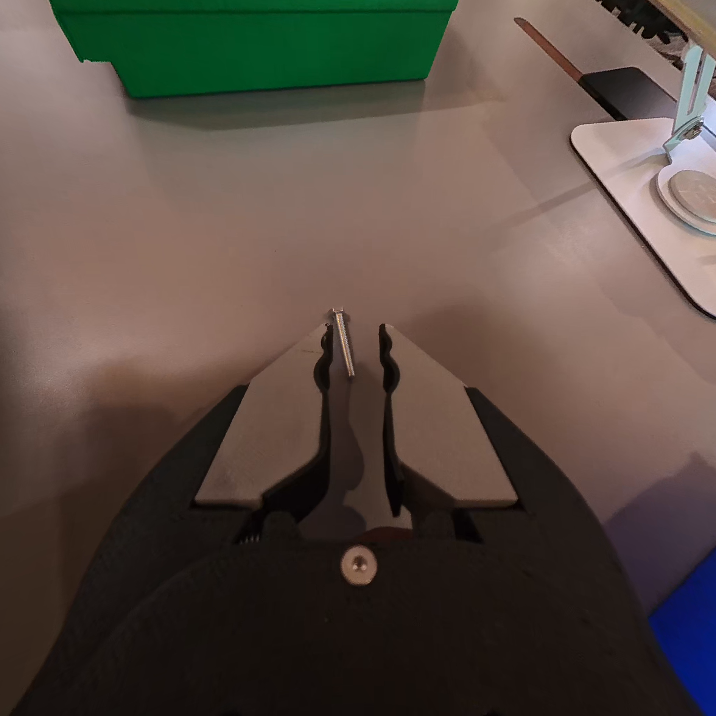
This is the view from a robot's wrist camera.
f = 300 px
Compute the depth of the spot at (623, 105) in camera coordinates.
13.3 inches
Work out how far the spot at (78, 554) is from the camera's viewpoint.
5.2 inches
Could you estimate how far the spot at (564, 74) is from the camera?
13.6 inches
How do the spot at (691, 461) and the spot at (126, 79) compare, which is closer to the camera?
the spot at (691, 461)
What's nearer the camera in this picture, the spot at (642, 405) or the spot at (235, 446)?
the spot at (235, 446)
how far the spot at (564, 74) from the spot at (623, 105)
2.9 inches
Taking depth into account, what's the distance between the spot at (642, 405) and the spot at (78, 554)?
12.6 inches
